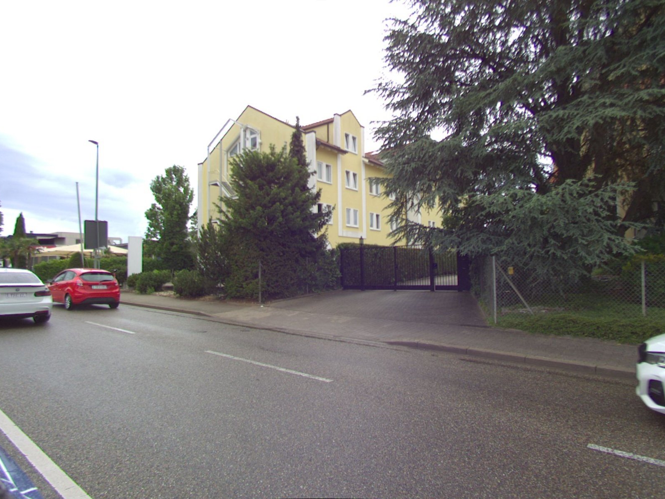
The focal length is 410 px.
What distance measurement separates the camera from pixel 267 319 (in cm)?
1232

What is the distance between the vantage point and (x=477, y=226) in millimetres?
13647

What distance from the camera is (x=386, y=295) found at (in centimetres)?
1635

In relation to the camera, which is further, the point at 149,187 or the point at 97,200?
the point at 149,187

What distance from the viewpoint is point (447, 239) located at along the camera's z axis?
1217cm

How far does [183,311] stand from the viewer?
554 inches

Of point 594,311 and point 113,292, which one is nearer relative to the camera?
point 594,311

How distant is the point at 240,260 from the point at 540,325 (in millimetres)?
10283

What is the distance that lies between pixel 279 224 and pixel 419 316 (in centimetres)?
619

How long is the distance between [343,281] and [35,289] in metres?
12.1

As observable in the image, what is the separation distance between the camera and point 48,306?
9324 mm

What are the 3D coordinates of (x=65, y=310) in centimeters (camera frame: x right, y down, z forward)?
(-633, 140, 971)

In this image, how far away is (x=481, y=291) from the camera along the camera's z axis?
13065mm

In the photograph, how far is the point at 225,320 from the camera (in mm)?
12386

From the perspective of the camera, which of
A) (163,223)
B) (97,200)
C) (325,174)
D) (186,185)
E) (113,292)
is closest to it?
(113,292)

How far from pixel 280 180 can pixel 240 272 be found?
3776 mm

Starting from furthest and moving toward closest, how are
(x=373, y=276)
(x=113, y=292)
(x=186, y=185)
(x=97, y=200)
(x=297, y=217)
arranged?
1. (x=186, y=185)
2. (x=97, y=200)
3. (x=373, y=276)
4. (x=297, y=217)
5. (x=113, y=292)

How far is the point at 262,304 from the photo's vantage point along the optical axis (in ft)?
49.2

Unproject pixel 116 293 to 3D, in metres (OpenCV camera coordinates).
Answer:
(-7.45, 1.48, 14.14)

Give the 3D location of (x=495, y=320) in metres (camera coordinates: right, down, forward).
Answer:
(3.80, 1.61, 9.78)

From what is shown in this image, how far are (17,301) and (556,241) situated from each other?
12.5 metres

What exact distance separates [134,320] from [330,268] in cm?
857
